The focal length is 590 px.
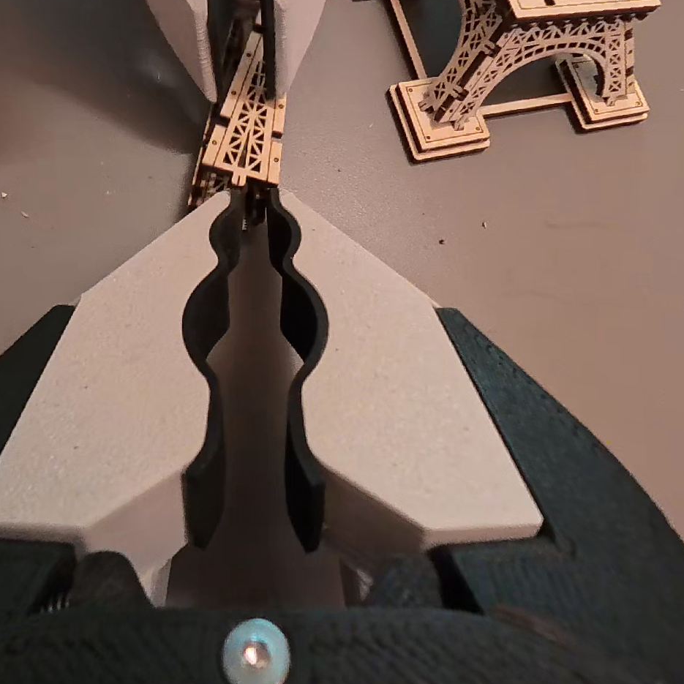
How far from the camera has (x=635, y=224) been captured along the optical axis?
0.192 meters

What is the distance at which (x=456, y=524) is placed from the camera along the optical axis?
0.070 m

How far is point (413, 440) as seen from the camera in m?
0.078

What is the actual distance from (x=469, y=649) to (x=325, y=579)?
0.317ft

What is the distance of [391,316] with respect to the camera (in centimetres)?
9.5

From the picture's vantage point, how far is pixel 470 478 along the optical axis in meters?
0.075

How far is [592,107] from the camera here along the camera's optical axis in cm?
18.8

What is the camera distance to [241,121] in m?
0.138

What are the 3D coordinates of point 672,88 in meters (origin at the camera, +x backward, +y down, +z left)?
(-0.207, -0.087, -0.110)

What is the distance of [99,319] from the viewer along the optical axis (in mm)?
88

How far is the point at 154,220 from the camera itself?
14.7cm

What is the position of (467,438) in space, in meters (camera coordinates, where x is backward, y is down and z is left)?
(-0.079, 0.011, -0.015)

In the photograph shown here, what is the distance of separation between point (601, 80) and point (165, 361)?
166 millimetres

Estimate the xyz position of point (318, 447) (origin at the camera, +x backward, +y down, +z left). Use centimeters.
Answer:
(-7.5, 1.2, 0.4)
